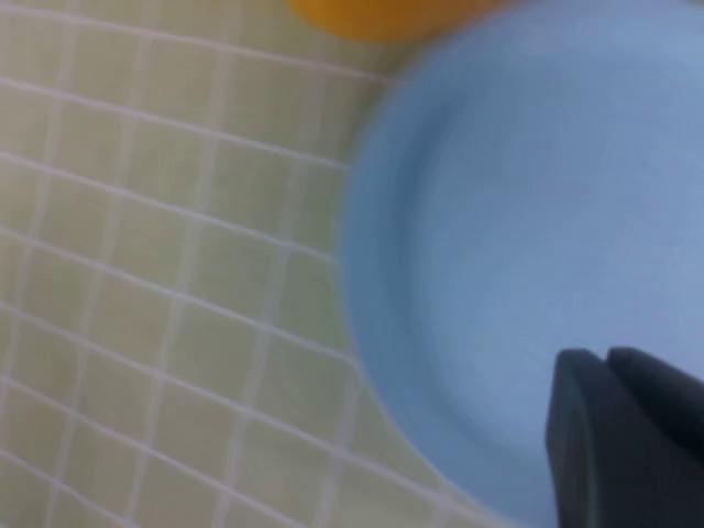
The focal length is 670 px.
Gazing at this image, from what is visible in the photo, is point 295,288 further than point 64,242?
No

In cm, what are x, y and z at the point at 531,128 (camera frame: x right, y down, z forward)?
(7.1, -5.9, 26.3)

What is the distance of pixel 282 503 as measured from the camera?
31.8 centimetres

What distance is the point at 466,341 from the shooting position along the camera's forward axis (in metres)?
0.28

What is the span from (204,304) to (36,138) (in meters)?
0.15

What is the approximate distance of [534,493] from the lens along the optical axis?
261 millimetres

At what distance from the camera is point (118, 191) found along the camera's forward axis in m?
0.36

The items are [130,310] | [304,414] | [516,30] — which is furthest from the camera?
[130,310]

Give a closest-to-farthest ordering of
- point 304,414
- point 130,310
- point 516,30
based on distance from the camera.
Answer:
point 516,30 → point 304,414 → point 130,310

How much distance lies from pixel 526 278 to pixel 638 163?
59mm

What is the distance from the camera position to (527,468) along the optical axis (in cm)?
26.5

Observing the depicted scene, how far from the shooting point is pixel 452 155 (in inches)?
10.86

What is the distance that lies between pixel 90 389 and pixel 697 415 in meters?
0.33

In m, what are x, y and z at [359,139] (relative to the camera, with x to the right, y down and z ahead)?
(0.004, -0.064, 0.305)

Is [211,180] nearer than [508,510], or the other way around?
[508,510]

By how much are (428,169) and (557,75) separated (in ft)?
0.20

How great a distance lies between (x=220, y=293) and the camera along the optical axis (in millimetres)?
336

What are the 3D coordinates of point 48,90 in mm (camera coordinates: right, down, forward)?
(-171, -107, 384)

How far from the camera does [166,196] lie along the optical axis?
0.35 metres

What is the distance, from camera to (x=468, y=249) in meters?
0.28

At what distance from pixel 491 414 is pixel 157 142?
0.715 feet

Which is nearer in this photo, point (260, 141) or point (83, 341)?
point (260, 141)

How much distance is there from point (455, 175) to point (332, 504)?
15.7 cm
